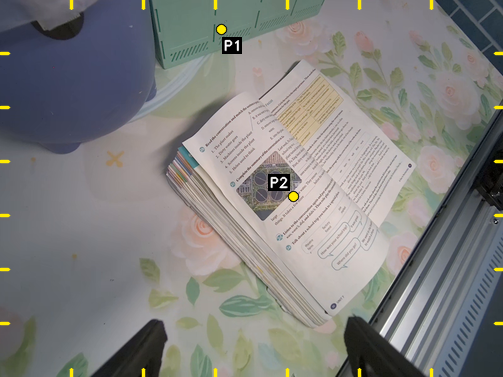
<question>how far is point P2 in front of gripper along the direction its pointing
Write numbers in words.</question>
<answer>fifteen centimetres</answer>
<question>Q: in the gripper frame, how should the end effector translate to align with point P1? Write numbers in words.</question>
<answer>left five centimetres; up fifteen centimetres</answer>
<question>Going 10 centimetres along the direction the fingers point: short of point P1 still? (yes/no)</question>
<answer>yes</answer>
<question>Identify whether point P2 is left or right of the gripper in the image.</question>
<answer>right</answer>
